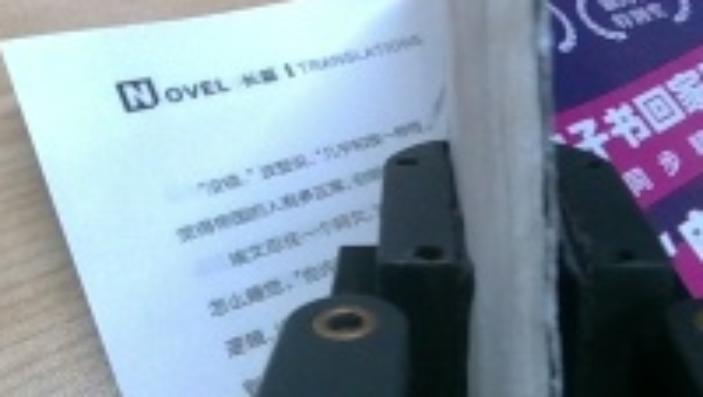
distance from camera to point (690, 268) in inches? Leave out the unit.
4.8
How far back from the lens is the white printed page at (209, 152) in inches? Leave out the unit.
5.5
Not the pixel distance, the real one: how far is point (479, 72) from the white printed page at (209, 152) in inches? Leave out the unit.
2.8
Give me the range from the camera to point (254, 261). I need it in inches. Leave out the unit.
5.1
